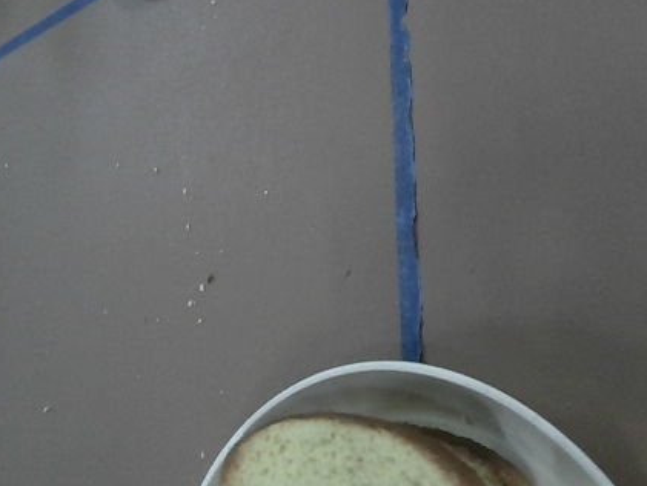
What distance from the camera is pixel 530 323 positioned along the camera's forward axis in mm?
234

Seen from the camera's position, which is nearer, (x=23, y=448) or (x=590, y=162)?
(x=590, y=162)

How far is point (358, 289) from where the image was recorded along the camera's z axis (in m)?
0.282

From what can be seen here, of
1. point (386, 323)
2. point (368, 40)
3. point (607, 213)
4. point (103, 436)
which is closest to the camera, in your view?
point (607, 213)

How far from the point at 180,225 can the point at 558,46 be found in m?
0.201

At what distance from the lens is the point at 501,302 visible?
24.2 centimetres

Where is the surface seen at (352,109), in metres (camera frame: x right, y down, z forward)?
(0.012, -0.056, 0.302)

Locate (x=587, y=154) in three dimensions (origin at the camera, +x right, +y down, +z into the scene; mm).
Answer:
(88, -30, 232)

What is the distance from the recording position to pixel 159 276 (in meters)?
0.365

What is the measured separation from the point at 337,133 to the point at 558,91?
0.322 ft

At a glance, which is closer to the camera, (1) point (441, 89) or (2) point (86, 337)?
(1) point (441, 89)

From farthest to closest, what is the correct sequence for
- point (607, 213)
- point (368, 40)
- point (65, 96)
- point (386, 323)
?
point (65, 96) → point (368, 40) → point (386, 323) → point (607, 213)

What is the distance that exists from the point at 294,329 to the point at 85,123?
21.3 centimetres

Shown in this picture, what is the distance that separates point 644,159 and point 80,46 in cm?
35.5

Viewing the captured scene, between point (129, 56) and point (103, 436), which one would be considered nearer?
point (103, 436)

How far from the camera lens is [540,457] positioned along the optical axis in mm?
205

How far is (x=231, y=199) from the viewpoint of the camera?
0.340 m

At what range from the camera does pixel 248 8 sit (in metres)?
0.357

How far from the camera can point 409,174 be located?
0.277 meters

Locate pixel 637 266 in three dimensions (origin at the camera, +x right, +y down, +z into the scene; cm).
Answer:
(9.8, 0.7, 21.5)

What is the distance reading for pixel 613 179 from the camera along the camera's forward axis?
0.225m

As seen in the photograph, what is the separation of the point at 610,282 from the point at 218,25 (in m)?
0.242

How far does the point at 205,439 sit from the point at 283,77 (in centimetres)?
16.8
